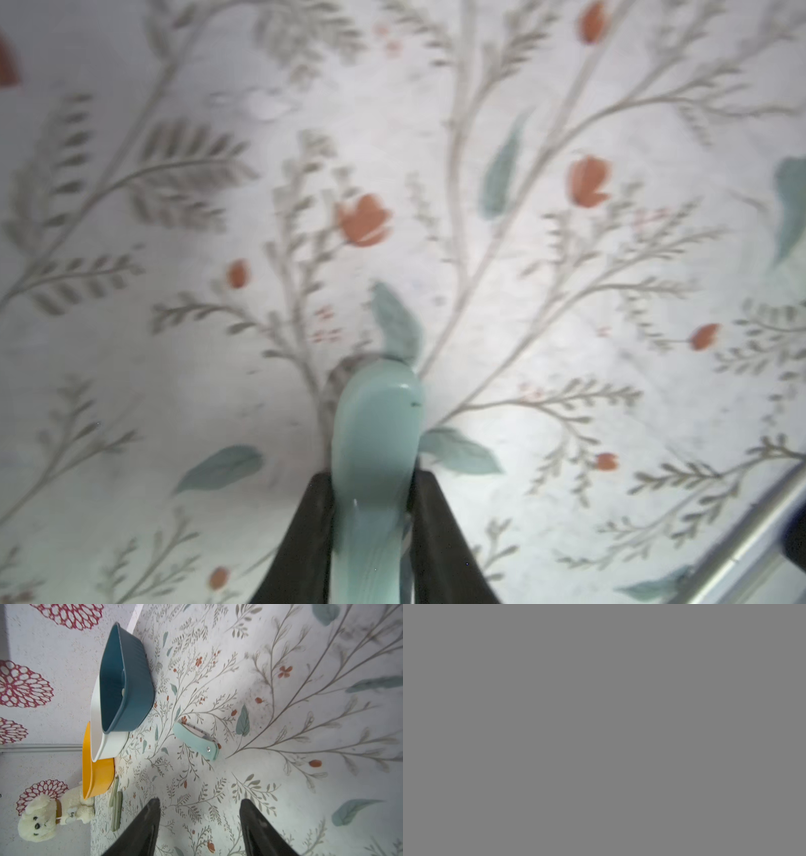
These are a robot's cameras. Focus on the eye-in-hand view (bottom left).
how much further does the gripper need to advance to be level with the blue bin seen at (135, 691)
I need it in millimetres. About 205 millimetres
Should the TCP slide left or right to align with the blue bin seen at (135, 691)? Left
